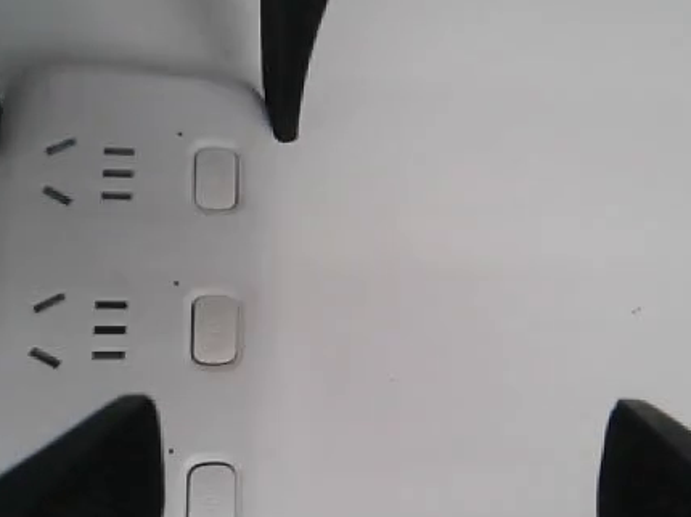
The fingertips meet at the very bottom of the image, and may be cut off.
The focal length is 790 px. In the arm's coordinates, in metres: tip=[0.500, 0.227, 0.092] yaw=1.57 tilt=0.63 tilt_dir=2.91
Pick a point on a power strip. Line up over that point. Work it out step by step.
Power strip: at (122, 278)
Going straight down, the gripper lands at: (305, 489)
Offset right in the image: about -0.052 m
Offset up in the image: about 0.052 m
Image right, in the arm's axes = (cos(yaw), sin(yaw)) = (cos(1.57), sin(1.57)) = (0.001, 1.000)
Image up, in the arm's axes = (-sin(yaw), cos(yaw)) = (-1.000, 0.001)
Move = offset right * image right + offset up * image up = -0.052 * (0.001, 1.000) + 0.052 * (-1.000, 0.001) = (-0.052, -0.052) m
Target = tip + move = (0.500, 0.227) + (-0.052, -0.052) = (0.448, 0.175) m
Length of the move = sqrt((-0.052)^2 + (-0.052)^2) = 0.074 m
Already lined up (within 0.02 m)? 0.074 >= 0.02, so no
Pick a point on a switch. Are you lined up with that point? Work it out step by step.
Switch: at (211, 482)
Going straight down, the gripper lands at: (305, 489)
Offset right in the image: about -0.026 m
Offset up in the image: about 0.001 m
Image right, in the arm's axes = (cos(yaw), sin(yaw)) = (cos(1.57), sin(1.57)) = (0.001, 1.000)
Image up, in the arm's axes = (-sin(yaw), cos(yaw)) = (-1.000, 0.001)
Move = offset right * image right + offset up * image up = -0.026 * (0.001, 1.000) + 0.001 * (-1.000, 0.001) = (-0.001, -0.026) m
Target = tip + move = (0.500, 0.227) + (-0.001, -0.026) = (0.499, 0.201) m
Length of the move = sqrt((-0.001)^2 + (-0.026)^2) = 0.026 m
Lined up (within 0.02 m)? 0.026 >= 0.02, so no
